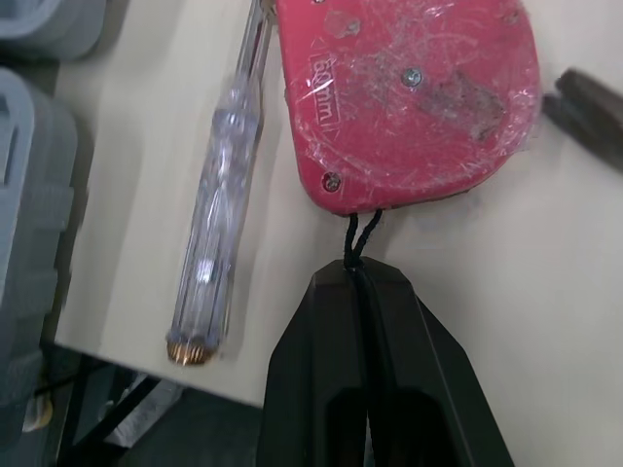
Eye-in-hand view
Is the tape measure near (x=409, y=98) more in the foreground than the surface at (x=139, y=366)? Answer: Yep
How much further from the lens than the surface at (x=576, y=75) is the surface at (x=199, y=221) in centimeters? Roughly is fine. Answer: 2 cm
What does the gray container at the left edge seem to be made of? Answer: It seems to be made of plastic.
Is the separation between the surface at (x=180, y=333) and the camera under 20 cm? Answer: Yep
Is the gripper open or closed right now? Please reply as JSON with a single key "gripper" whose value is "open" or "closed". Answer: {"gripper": "closed"}
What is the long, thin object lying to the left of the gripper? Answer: It is a screwdriver with a clear handle.
